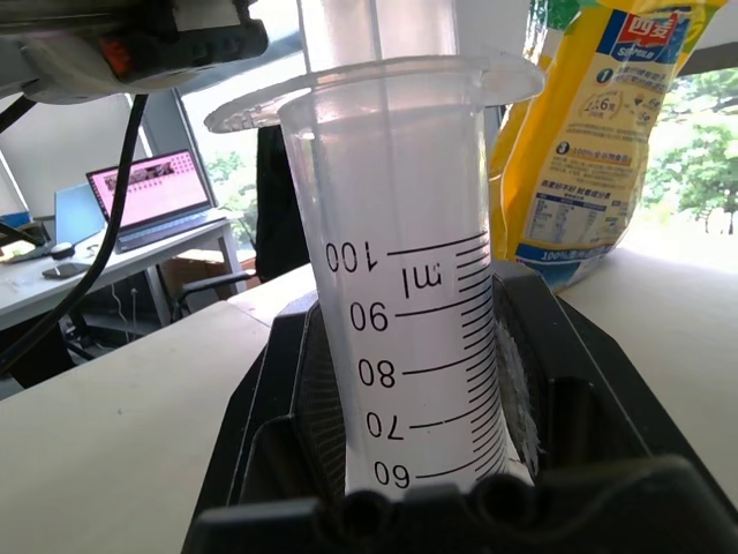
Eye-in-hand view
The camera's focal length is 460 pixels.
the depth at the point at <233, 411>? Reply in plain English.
The depth of the point at <233, 411> is 0.064 m.
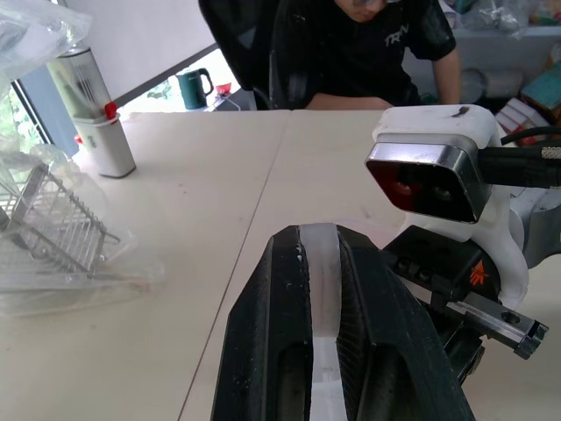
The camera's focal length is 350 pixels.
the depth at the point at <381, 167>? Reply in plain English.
The depth of the point at <381, 167> is 0.143 m.
